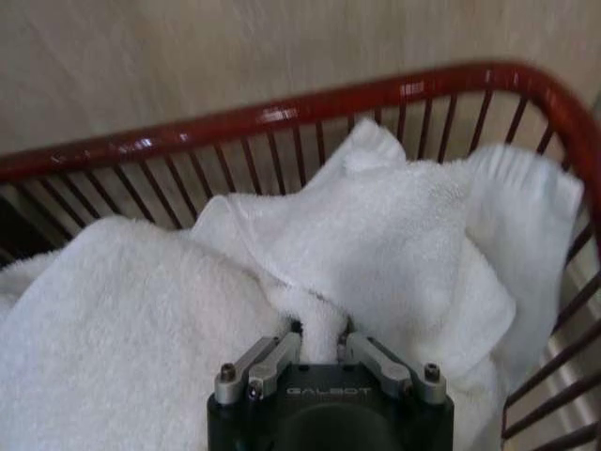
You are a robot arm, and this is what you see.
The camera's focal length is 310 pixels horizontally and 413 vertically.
**Question:** What depth would a depth sensor at the camera report for the surface at column 126, row 143?
**Answer:** That's 212 mm.

**Question:** distance camera the surface at column 528, row 51
**Answer:** 237 mm.

**Question:** Based on this photo, what's the distance between the surface at column 146, row 83 and the surface at column 576, row 27?
**Answer:** It's about 329 mm.

